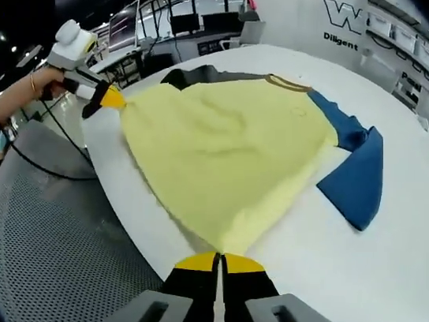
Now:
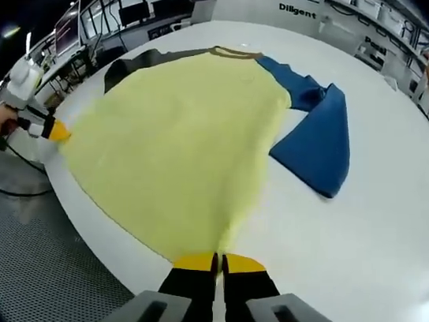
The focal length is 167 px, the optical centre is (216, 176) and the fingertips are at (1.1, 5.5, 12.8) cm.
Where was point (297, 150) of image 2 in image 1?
[339, 186]
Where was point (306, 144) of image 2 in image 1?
[346, 182]
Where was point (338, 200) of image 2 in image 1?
[367, 234]
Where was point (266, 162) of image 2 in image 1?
[311, 189]
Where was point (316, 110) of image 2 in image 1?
[358, 152]
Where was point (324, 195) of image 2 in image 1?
[356, 227]
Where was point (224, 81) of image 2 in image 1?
[280, 112]
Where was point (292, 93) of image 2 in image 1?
[340, 133]
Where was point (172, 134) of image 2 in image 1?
[228, 146]
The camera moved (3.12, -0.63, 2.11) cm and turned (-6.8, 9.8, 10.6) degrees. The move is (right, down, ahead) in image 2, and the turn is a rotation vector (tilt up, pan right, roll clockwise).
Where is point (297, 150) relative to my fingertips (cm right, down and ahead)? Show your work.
Match in image 1: (339, 186)
Lens distortion: too large to triangulate
Depth ≈ 17.6 cm
Right of the camera ≈ 9.5 cm
Down from the camera ≈ -3.0 cm
Offset = (right, down, depth) - fingertips = (9.5, -3.0, 17.6) - (1.1, 5.5, 12.8) = (8.4, -8.5, 4.8) cm
If I closed now, would that point be between the fingertips? no
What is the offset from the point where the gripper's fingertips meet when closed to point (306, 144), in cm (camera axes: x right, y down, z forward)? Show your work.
Match in image 1: (346, 182)
Lens distortion: too large to triangulate
Depth ≈ 17.9 cm
Right of the camera ≈ 10.9 cm
Down from the camera ≈ -3.9 cm
Offset = (right, down, depth) - fingertips = (10.9, -3.9, 17.9) - (1.1, 5.5, 12.8) = (9.8, -9.4, 5.1) cm
If I closed now, would that point be between the fingertips? no
